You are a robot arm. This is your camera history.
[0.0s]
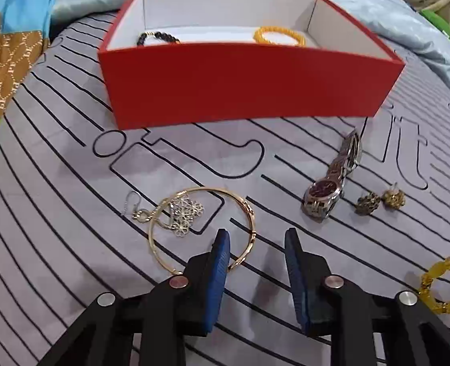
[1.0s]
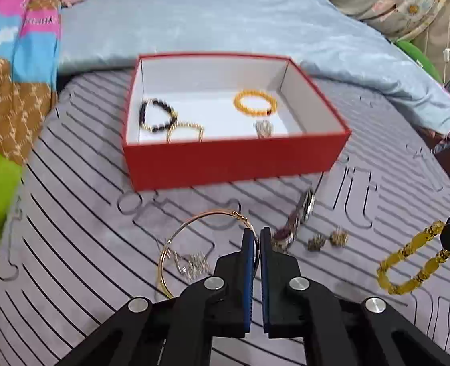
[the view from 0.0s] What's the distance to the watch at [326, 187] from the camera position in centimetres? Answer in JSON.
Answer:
{"answer_cm": 14.8}
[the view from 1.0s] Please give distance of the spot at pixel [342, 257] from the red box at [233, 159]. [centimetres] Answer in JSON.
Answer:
{"answer_cm": 14.7}
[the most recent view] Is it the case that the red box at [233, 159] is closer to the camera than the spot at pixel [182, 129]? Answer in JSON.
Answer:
{"answer": true}
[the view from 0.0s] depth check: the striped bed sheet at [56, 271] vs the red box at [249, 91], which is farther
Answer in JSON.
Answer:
{"answer": "red box"}
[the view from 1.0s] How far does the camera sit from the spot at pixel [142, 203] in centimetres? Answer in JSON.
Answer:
{"answer_cm": 23.2}
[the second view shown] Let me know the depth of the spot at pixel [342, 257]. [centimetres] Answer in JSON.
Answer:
{"answer_cm": 22.1}
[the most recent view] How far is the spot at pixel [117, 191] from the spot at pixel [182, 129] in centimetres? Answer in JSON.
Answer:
{"answer_cm": 11.4}
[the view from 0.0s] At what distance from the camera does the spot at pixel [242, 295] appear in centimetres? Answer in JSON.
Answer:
{"answer_cm": 12.1}
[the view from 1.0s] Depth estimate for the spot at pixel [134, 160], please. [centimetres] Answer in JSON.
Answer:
{"answer_cm": 20.2}
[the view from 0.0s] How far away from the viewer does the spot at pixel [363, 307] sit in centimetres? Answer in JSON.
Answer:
{"answer_cm": 6.0}
